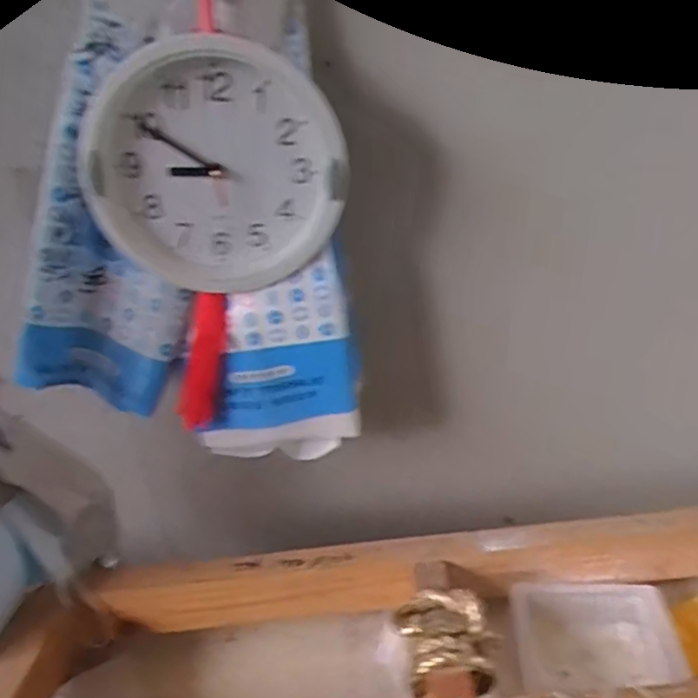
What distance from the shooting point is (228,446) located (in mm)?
495

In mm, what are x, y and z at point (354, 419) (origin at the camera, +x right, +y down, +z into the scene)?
(4, 54, 495)

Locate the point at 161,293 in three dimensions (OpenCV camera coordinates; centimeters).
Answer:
(-13.1, -3.9, 45.2)

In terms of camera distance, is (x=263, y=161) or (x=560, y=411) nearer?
(x=263, y=161)

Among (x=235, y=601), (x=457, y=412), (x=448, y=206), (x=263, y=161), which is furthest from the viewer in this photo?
(x=457, y=412)

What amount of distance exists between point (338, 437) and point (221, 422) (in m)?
0.088

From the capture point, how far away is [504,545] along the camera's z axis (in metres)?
0.469

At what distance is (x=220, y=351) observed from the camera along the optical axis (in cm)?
46.7

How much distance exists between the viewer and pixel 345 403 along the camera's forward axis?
0.487m

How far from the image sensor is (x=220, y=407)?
1.579 feet

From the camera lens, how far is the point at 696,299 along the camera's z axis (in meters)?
0.641

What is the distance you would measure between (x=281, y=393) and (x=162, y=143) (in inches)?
7.44

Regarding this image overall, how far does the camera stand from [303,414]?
485mm

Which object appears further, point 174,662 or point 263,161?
point 174,662

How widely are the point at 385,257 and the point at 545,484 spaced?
31.7 cm

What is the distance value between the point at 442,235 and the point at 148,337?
26.9cm

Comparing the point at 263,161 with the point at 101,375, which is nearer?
the point at 263,161

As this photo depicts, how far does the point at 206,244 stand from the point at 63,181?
9.9 centimetres

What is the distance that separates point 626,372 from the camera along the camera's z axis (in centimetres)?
65.9

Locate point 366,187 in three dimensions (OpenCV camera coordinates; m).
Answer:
(0.014, -0.129, 0.519)

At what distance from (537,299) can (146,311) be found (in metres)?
0.371

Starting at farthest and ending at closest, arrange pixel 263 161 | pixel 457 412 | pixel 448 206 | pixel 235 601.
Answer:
pixel 457 412 → pixel 448 206 → pixel 235 601 → pixel 263 161

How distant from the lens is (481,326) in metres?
0.618
